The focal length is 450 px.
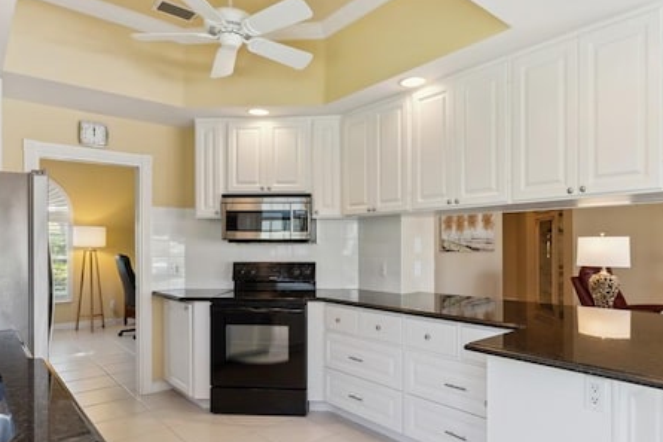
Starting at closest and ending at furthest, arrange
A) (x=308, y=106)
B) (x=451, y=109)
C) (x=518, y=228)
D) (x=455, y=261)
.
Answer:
(x=451, y=109), (x=308, y=106), (x=455, y=261), (x=518, y=228)

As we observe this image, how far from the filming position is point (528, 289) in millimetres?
7394

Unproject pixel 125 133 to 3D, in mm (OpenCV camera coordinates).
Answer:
(-1754, -741, 3902)

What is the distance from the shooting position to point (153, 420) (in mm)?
3246

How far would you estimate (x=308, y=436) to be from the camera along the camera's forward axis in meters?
2.91

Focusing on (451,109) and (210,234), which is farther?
(210,234)

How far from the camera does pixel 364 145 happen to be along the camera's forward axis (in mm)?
3486

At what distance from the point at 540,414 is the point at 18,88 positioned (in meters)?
3.74

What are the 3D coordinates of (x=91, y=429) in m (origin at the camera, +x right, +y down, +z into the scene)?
(-0.54, 0.47, 0.99)

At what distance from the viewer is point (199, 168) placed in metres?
3.85

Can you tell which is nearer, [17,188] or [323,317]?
[17,188]

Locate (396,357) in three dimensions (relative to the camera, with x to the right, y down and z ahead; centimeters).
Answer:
(41, 86, 277)

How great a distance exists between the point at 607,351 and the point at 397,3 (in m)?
2.37

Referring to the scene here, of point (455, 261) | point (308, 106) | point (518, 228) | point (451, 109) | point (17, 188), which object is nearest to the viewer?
point (17, 188)

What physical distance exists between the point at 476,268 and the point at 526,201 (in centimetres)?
364

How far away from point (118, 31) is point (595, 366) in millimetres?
3635

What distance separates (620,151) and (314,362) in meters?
2.36

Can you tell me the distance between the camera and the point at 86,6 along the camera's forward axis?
3.21 m

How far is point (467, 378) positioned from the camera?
7.69ft

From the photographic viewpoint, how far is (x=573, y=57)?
7.56ft

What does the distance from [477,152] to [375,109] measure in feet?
3.27

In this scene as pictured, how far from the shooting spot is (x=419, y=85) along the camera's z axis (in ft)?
10.0

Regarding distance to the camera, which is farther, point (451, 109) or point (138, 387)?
point (138, 387)
